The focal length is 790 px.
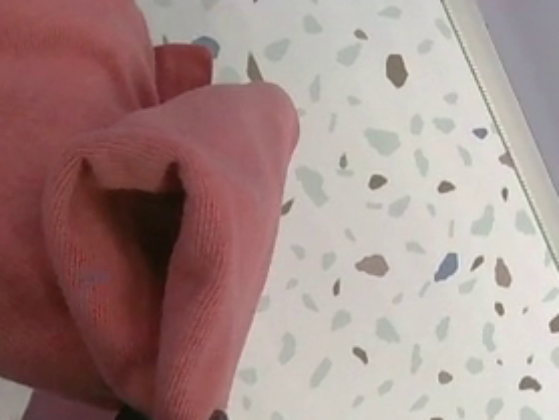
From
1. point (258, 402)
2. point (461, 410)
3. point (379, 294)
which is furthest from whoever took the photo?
point (461, 410)

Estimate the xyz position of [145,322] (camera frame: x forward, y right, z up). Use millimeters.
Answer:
(128, -22, -19)

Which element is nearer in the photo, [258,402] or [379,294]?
[258,402]

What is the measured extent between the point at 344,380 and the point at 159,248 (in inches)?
13.72

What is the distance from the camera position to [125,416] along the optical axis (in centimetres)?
13.0

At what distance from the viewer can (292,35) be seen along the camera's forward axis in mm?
439

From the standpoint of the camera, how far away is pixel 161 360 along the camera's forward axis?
4.84 inches

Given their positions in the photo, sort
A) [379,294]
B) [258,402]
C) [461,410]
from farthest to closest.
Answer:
[461,410] → [379,294] → [258,402]

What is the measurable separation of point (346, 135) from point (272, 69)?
0.192ft

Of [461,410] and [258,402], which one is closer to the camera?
[258,402]

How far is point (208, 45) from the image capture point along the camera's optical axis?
41.9 cm

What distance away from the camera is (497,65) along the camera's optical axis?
50.1cm

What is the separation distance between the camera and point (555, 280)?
531 millimetres

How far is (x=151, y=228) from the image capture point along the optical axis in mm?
134

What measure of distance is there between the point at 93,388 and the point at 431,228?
1.220ft

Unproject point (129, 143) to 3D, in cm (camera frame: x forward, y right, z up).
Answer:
(12.4, -2.4, 1.0)

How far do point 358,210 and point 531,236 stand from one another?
0.428 ft

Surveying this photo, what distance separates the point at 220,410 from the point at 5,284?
0.139ft

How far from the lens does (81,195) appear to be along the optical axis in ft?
0.406

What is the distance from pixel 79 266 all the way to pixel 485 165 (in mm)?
411

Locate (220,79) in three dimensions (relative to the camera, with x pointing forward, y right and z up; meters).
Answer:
(0.421, -0.032, 0.068)

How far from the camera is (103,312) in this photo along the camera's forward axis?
0.124 metres
